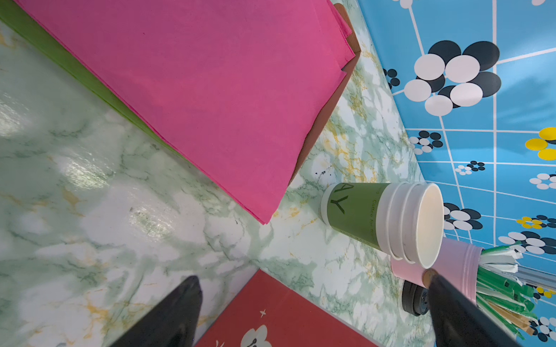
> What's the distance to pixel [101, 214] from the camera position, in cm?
Close to 19.7 cm.
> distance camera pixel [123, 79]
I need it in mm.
I'd say 137 mm.
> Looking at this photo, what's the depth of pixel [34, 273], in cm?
The camera is 18.0 cm from pixel [34, 273].
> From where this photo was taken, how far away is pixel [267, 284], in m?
Looks like 0.265 m.
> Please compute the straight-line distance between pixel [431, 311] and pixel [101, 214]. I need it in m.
The distance is about 0.217 m.
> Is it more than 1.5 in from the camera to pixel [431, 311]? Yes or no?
Yes
